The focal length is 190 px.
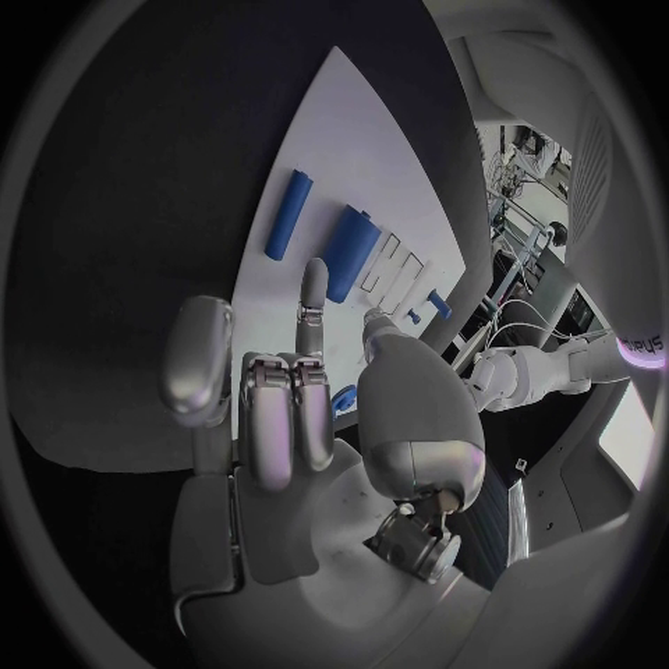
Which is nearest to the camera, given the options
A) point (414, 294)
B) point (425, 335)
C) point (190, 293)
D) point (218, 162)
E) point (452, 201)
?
point (218, 162)

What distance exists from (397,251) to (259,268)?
13.5cm

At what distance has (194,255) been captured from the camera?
110 mm

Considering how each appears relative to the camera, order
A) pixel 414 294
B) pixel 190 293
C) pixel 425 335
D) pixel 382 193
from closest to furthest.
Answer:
1. pixel 190 293
2. pixel 382 193
3. pixel 414 294
4. pixel 425 335

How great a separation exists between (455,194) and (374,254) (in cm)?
15.1

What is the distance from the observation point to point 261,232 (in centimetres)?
12.2

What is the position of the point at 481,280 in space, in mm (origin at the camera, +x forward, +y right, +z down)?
(439, 447, -125)

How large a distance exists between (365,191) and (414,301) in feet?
0.59

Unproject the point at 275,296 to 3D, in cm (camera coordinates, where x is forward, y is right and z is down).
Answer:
(16.0, -4.9, -2.7)

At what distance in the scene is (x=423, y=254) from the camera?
0.23 m

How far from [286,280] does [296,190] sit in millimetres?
66

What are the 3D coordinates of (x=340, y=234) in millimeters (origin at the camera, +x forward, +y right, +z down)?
(133, 8, -59)

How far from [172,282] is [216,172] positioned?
7.3cm

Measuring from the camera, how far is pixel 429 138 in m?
0.13

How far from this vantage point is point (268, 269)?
0.468 ft

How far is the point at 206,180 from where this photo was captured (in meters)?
0.09

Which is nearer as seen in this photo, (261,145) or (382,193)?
(261,145)

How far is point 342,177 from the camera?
4.92 inches

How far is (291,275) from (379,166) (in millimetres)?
108

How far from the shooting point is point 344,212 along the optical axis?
0.13 m

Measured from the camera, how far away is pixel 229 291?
14.1 centimetres

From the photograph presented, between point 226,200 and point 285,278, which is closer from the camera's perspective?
point 226,200

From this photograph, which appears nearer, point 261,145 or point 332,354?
point 261,145
